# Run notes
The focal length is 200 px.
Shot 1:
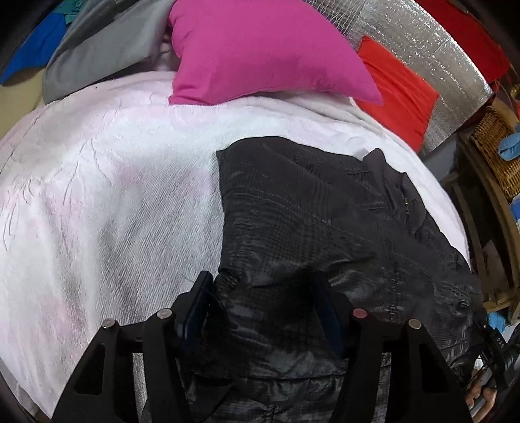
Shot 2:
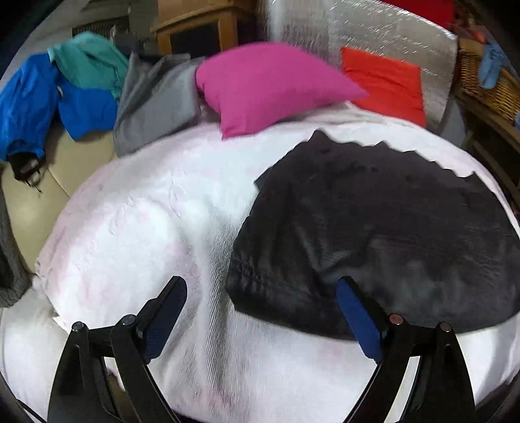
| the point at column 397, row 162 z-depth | 258 mm. |
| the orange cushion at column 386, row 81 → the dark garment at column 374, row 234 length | 841 mm. |
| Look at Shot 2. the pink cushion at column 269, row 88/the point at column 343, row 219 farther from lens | The pink cushion at column 269, row 88. |
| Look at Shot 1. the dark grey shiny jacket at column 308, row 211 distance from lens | 149 mm. |
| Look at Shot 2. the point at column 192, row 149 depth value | 388 mm. |
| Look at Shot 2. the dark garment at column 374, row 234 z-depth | 161 mm. |
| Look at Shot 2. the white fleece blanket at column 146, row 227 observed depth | 252 mm. |
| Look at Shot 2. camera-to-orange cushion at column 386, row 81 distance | 556 mm. |
